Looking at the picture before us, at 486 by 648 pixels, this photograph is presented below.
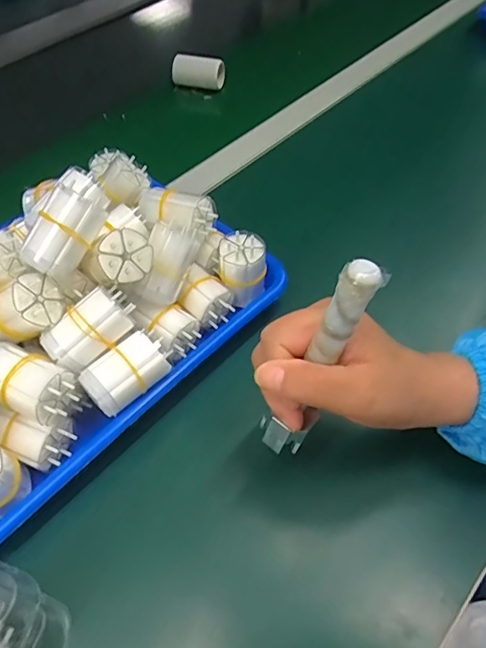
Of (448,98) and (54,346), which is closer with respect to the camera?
(54,346)

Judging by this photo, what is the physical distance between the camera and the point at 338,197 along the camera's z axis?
1.04 meters

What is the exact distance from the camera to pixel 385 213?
109.8 centimetres

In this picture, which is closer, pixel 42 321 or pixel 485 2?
pixel 42 321

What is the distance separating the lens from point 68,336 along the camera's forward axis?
0.34 metres

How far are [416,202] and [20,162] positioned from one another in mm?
1483

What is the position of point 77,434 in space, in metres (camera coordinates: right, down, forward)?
(-0.120, 0.080, 0.362)

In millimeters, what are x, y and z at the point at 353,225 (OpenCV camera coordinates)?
(251, -224, 1136)

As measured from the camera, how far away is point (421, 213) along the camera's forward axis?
1130mm

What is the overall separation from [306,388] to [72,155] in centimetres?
196.3

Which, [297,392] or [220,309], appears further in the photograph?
[220,309]

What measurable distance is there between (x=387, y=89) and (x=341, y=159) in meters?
0.17

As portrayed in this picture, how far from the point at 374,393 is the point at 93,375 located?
0.19m

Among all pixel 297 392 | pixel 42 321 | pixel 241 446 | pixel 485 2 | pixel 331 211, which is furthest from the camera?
pixel 331 211

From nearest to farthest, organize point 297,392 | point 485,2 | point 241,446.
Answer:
point 297,392 < point 241,446 < point 485,2

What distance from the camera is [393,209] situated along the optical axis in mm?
1096

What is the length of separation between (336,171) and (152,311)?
666 mm

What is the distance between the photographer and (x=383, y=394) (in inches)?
10.49

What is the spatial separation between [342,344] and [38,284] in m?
0.21

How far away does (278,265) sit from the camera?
0.44m

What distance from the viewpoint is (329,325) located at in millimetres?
248

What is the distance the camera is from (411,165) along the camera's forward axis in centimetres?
96.2

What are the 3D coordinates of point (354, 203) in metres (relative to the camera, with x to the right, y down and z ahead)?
(0.234, -0.254, 1.052)
